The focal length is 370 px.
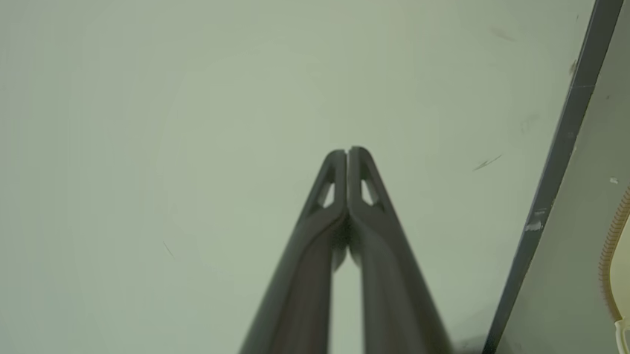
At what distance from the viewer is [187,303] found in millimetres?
889

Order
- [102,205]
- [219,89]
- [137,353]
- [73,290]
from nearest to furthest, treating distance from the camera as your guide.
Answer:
[219,89] < [102,205] < [73,290] < [137,353]

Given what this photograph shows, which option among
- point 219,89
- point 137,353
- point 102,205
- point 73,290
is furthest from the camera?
point 137,353

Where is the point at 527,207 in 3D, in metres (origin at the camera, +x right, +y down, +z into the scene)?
(0.458, 0.066, 0.781)

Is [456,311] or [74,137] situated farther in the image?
[456,311]

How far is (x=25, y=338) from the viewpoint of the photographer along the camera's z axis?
2.971ft

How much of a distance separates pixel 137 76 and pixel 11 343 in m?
0.820

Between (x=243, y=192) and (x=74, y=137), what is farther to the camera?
(x=243, y=192)

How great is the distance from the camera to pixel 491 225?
32.00 inches

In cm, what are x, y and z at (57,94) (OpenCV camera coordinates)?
(-36.9, -11.9, 52.8)

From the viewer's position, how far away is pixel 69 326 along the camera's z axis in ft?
2.932

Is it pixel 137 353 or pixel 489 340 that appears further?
pixel 489 340

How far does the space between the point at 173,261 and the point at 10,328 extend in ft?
1.489

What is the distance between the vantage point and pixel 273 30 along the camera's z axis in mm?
500

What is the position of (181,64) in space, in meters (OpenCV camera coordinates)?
(-0.190, -0.160, 0.522)

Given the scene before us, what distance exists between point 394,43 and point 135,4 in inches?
13.95

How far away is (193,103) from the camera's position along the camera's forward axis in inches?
22.20

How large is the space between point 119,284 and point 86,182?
0.938 ft

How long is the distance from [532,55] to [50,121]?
0.745 meters

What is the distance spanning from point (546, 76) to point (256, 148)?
0.494 m

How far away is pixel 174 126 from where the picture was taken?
1.919 ft

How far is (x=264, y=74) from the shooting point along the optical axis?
1.779 ft

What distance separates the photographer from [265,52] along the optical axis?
0.520 metres
